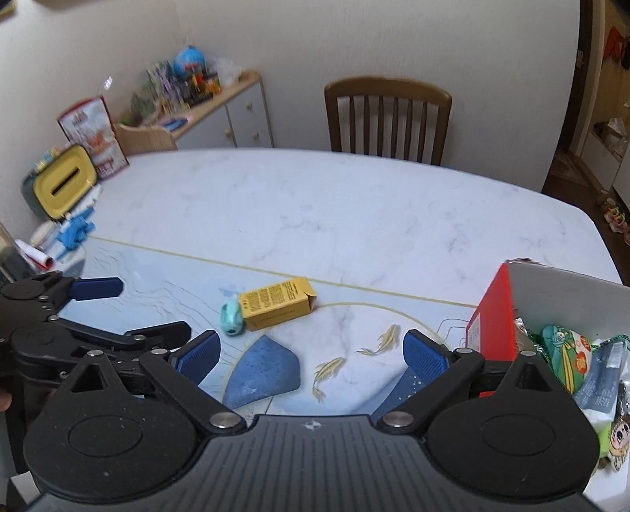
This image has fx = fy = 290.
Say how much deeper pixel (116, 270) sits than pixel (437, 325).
roughly 108 millimeters

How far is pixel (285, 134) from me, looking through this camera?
roughly 1246 millimeters

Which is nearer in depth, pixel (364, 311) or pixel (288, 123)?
pixel (364, 311)

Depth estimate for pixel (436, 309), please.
roughly 311 millimeters

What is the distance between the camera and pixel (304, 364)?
roughly 286 millimeters

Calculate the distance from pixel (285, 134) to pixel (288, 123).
roughly 60 millimeters

